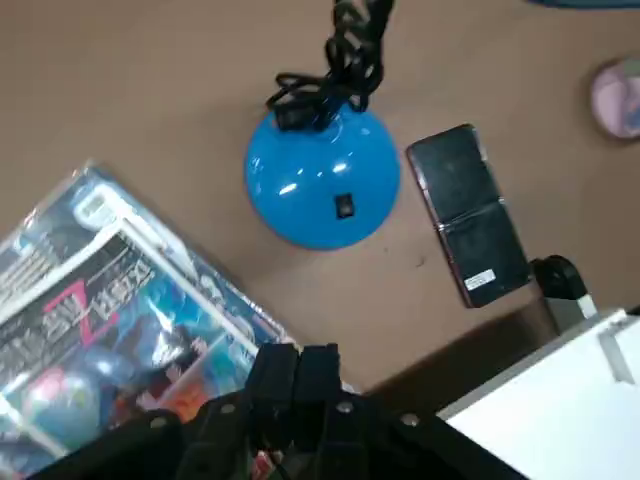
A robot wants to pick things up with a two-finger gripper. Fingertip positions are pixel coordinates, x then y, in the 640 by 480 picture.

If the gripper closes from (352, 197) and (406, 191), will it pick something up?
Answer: No

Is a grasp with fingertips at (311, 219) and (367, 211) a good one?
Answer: Yes

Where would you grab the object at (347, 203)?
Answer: [[309, 220], [369, 203]]

